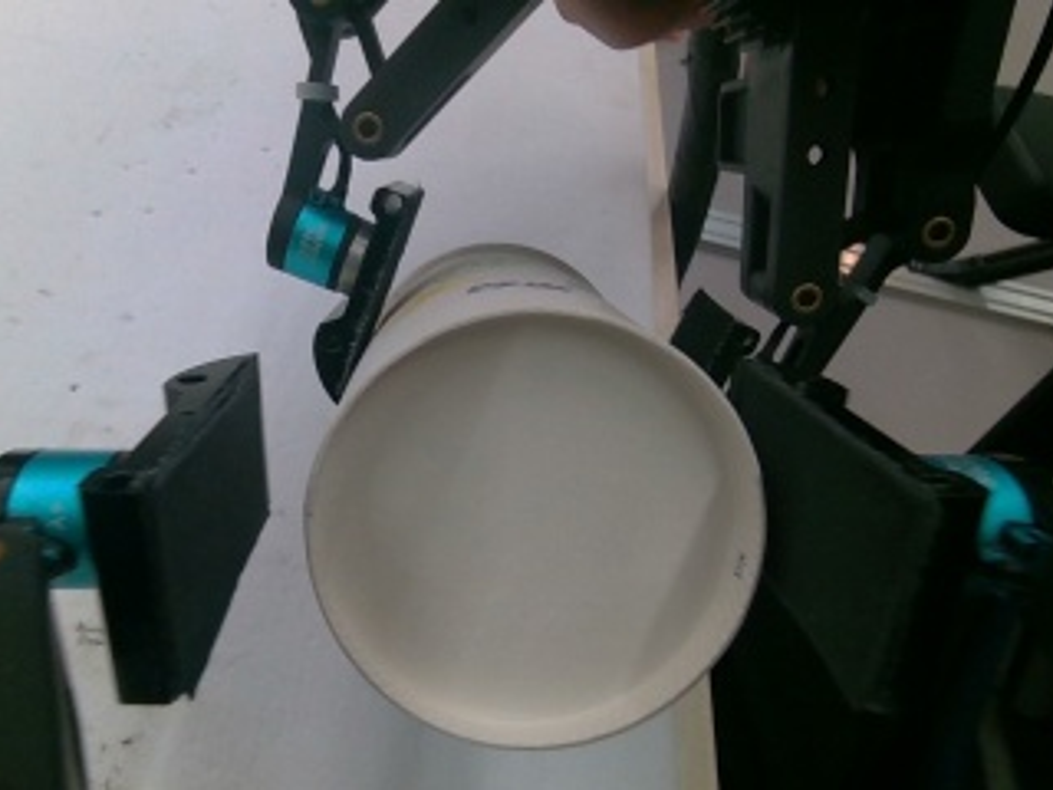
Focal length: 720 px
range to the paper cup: 8.0 cm
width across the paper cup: 5.0 cm
